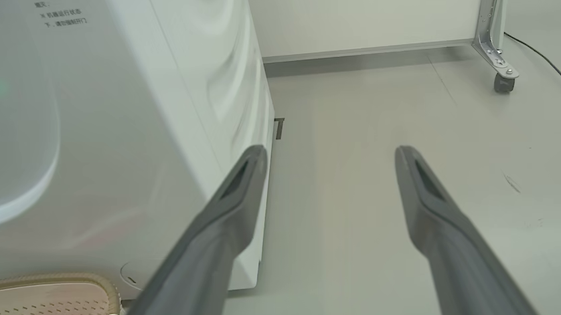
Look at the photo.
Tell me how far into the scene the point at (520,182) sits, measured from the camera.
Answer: From where the picture was taken, the point at (520,182) is about 543 millimetres away.
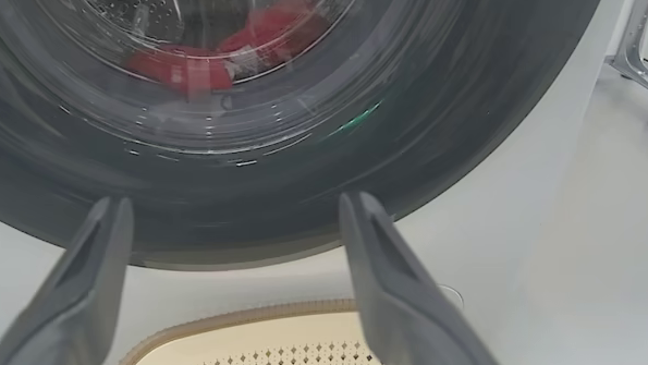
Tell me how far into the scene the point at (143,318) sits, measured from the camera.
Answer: From where the picture was taken, the point at (143,318) is about 441 millimetres away.
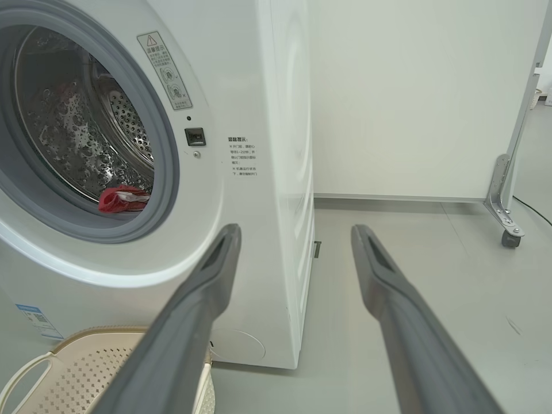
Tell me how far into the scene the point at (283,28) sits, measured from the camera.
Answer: From where the picture was taken, the point at (283,28) is about 345 millimetres away.
